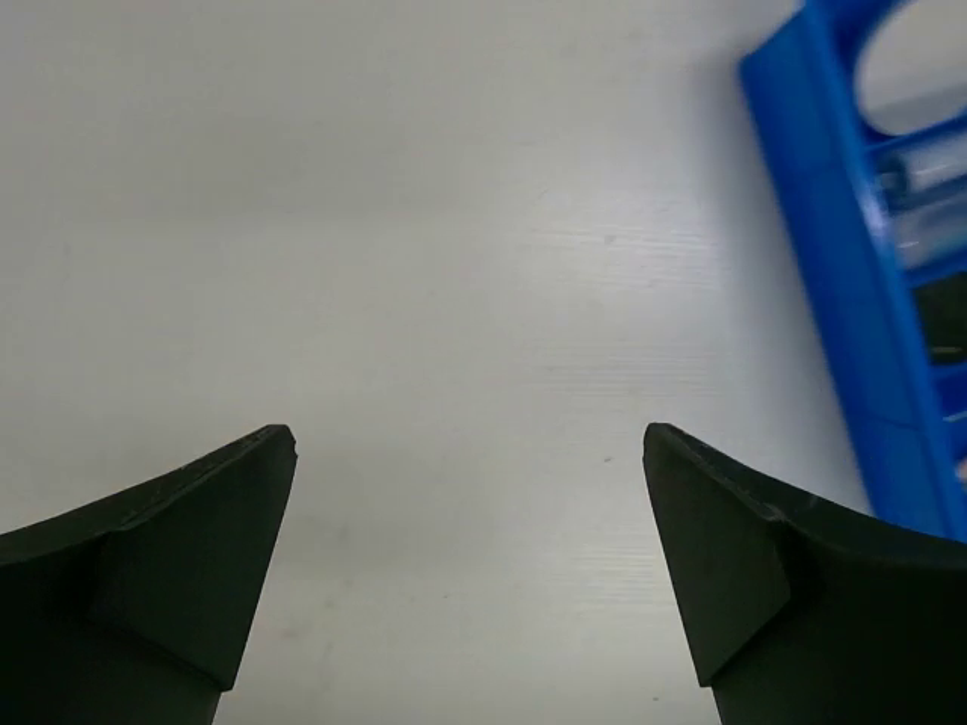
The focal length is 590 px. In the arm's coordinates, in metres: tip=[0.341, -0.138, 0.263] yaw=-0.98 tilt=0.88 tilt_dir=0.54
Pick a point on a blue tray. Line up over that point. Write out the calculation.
Blue tray: at (904, 404)
Where the gripper would land: (457, 390)
Offset right in the image ≈ 0.250 m
Offset up in the image ≈ -0.006 m
Image right, in the arm's axes = (cos(yaw), sin(yaw)) = (cos(-0.98), sin(-0.98)) = (0.557, -0.830)
Image up, in the arm's axes = (-sin(yaw), cos(yaw)) = (0.830, 0.557)
Move = offset right × image right + offset up × image up = 0.250 × (0.557, -0.830) + (-0.006) × (0.830, 0.557) = (0.134, -0.211) m
New position = tip + move = (0.341, -0.138) + (0.134, -0.211) = (0.475, -0.349) m
Length of the move = √(0.134² + (-0.211)²) = 0.250 m
Lined up to begin with (within 0.02 m)? 0.250 ≥ 0.02, so no
